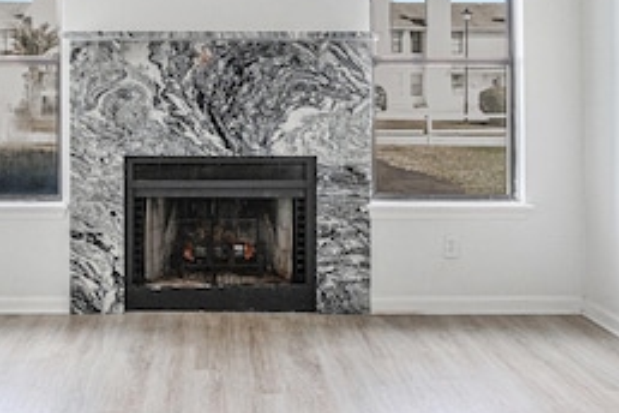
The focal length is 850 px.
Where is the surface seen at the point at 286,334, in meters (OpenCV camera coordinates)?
(-0.13, 0.65, 4.47)

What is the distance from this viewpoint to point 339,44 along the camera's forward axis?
477 cm

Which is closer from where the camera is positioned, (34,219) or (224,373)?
(224,373)

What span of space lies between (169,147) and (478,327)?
1.92 metres

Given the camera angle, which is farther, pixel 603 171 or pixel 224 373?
pixel 603 171

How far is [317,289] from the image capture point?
16.0 ft

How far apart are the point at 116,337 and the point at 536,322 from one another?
7.38 ft

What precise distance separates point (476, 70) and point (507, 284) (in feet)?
4.01

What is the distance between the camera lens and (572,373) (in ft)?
13.1

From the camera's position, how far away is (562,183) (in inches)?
197

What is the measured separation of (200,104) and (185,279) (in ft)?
3.36

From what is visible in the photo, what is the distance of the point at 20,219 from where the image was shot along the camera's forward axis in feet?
15.3

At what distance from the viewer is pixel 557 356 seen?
424cm

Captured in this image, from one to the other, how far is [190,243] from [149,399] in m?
1.62

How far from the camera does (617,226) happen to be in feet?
15.3

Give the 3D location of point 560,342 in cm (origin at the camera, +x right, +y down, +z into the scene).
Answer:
(122, 66, 449)

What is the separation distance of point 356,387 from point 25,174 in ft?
7.64

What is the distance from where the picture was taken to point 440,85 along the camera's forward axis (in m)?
5.01

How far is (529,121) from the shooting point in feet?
16.3

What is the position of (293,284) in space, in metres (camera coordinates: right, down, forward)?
(-0.10, 0.43, 4.91)

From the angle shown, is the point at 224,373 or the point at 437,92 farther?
the point at 437,92
